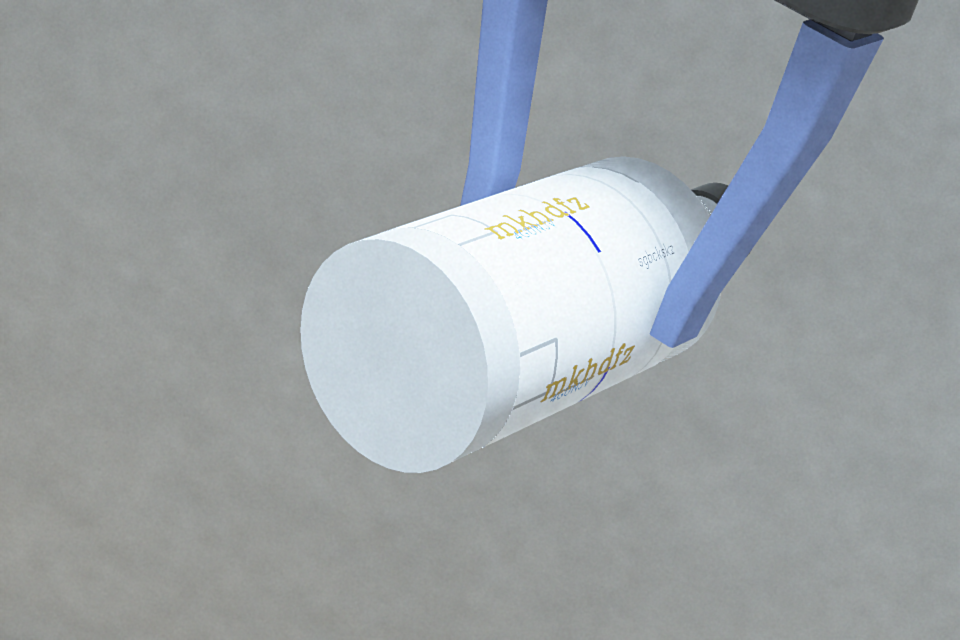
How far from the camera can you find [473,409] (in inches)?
23.78

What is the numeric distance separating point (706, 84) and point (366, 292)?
0.366m

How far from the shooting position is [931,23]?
0.869 metres

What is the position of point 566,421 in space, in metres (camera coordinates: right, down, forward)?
(0.047, 0.055, 1.185)

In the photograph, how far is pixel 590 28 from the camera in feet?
3.114

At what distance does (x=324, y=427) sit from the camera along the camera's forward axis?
129.4cm

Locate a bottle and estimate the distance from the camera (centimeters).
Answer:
(498,310), 60.4 centimeters

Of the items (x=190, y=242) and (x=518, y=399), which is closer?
(x=518, y=399)

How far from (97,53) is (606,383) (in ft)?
1.721

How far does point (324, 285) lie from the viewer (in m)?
0.627

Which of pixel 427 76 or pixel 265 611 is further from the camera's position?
pixel 265 611

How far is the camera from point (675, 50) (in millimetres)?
938

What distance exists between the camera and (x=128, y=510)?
1.481m

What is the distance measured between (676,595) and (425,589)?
0.630 feet

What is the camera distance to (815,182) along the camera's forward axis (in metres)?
0.965

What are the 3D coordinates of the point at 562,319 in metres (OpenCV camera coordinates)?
(0.024, 0.000, 0.624)

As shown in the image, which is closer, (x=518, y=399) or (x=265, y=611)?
(x=518, y=399)

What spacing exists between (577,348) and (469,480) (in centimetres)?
64.7
